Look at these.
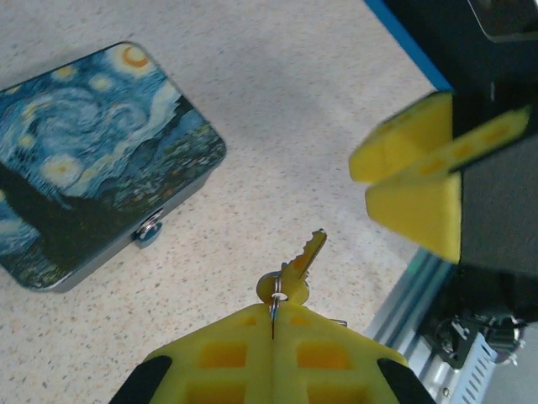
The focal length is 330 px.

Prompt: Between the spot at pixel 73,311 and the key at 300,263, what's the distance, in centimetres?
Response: Looks like 25.1 cm.

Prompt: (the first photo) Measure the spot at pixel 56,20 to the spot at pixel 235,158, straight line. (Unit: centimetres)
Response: I get 22.8 cm.

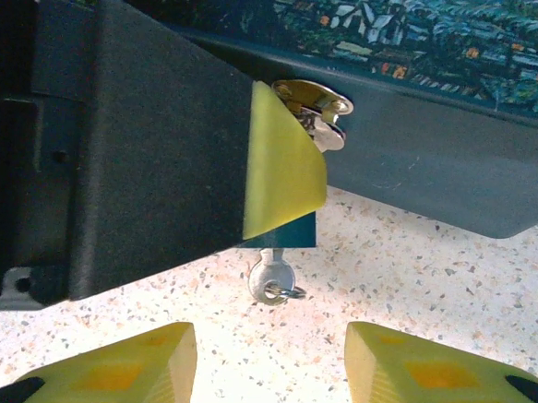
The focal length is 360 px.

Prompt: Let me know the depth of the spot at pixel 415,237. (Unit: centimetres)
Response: Looks like 17.3 cm.

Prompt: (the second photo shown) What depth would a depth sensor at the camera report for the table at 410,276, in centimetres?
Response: Maybe 17.1 cm.

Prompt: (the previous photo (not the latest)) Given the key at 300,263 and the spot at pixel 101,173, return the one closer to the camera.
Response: The key at 300,263 is closest.

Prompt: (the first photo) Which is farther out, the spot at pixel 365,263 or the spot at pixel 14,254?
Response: The spot at pixel 365,263 is the farther one.

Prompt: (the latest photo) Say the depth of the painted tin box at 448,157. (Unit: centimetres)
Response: Maybe 10.8 cm.

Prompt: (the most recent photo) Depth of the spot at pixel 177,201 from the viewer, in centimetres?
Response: The spot at pixel 177,201 sits about 7.1 cm away.

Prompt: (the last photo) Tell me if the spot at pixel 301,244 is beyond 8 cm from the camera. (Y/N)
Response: Y

